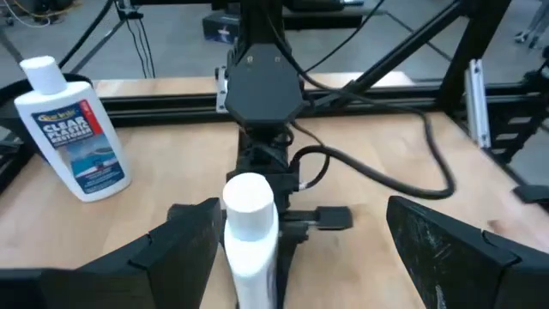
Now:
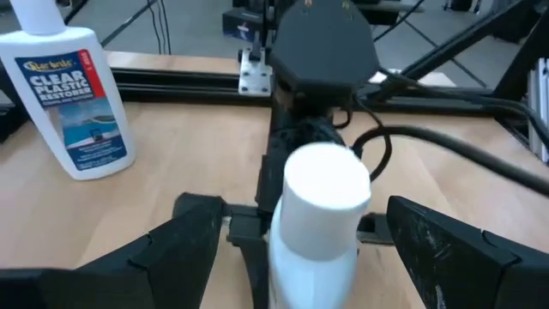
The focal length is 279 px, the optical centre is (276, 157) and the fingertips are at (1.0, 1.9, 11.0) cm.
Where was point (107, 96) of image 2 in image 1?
[104, 132]
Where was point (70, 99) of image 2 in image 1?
[75, 138]
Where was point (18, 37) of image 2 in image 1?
[33, 97]
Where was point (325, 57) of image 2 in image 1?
[265, 103]
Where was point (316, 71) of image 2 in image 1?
[259, 114]
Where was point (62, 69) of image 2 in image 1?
[67, 117]
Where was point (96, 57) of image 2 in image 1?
[93, 104]
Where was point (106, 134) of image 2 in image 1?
[106, 162]
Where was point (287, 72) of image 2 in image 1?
[237, 114]
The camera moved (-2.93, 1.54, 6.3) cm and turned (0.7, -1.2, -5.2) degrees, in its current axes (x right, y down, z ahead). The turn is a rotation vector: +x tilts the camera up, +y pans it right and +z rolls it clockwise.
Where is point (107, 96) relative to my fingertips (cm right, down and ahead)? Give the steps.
Same point in image 1: (104, 132)
Lens distortion: small
With the camera's turn undone = (104, 132) rotated by (-0.7, 1.2, 5.2) degrees = (115, 121)
Disparity in y = 121 - 96 = 25 px
Pixels from centre = 121 - 157 = -36 px
Depth = (focal length * move down - pixels from centre * move ahead) / disparity = (279 * 1.54 - (-36) * 6.3) / 25 = (429.66 - (-226.8)) / 25 = 656.46 / 25 = 26.3 cm
Right of the camera: about -16.1 cm
Down from the camera: about -5.8 cm
From the fingertips = (right, down, depth) - fingertips = (-16.1, -5.8, 26.3) - (1.0, 1.9, 11.0) = (-17.1, -7.7, 15.3) cm
If I closed now, would that point be between the fingertips? no
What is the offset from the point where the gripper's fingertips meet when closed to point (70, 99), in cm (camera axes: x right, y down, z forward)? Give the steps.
Same point in image 1: (75, 138)
Lens distortion: small
With the camera's turn undone = (75, 138) rotated by (-0.7, 1.2, 5.2) degrees = (86, 124)
Disparity in y = 124 - 99 = 25 px
Pixels from centre = 124 - 157 = -33 px
Depth = (focal length * move down - pixels from centre * move ahead) / disparity = (279 * 1.54 - (-33) * 6.3) / 25 = (429.66 - (-207.9)) / 25 = 637.56 / 25 = 25.5 cm
Right of the camera: about -19.1 cm
Down from the camera: about -5.4 cm
From the fingertips = (right, down, depth) - fingertips = (-19.1, -5.4, 25.5) - (1.0, 1.9, 11.0) = (-20.1, -7.3, 14.5) cm
If I closed now, would that point be between the fingertips? no
